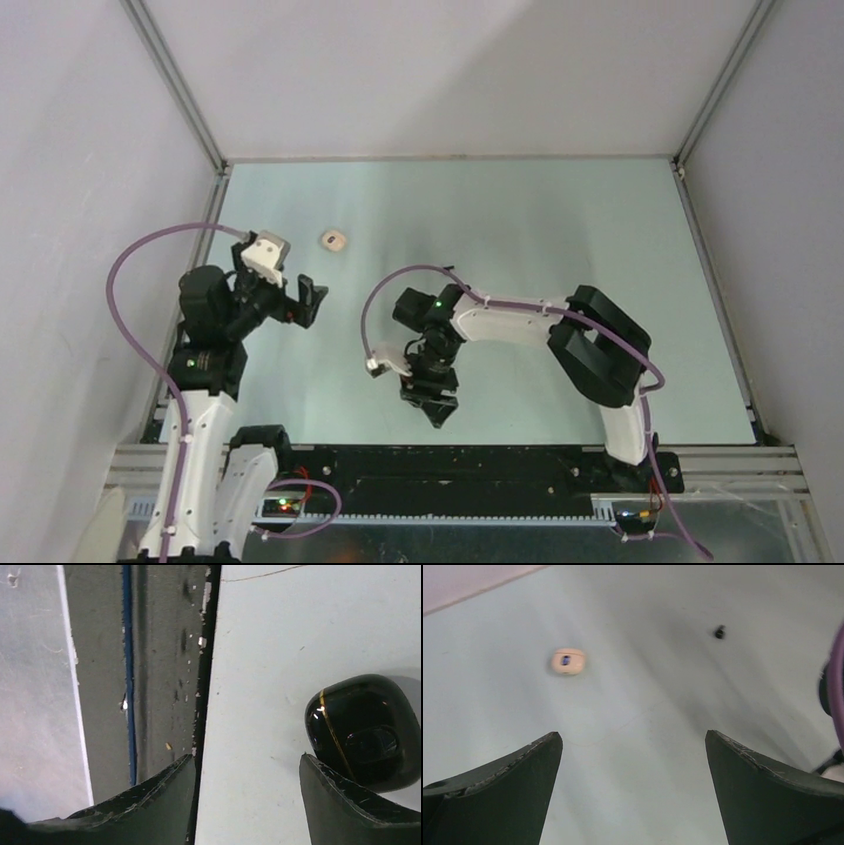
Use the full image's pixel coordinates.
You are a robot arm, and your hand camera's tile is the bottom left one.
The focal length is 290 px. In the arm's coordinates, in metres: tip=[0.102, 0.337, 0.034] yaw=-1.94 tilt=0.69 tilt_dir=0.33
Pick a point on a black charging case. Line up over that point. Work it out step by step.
Black charging case: at (366, 732)
Spot straight below the gripper: (266, 741)
Error right in the picture ≈ 0.055 m
Error up in the picture ≈ 0.024 m
Picture right, in the arm's axes = (cos(yaw), sin(yaw)) = (cos(-1.94), sin(-1.94)) = (-0.361, -0.933)
Picture up, in the arm's axes = (-sin(yaw), cos(yaw)) = (0.933, -0.361)
Move = error right * picture right + error up * picture up = 0.055 * (-0.361, -0.933) + 0.024 * (0.933, -0.361) = (0.003, -0.060) m
Goal = tip + move = (0.102, 0.337) + (0.003, -0.060) = (0.105, 0.277) m
Distance to move = sqrt(0.003^2 + (-0.060)^2) = 0.060 m
Lined up already (within 0.02 m)? 0.060 >= 0.02, so no
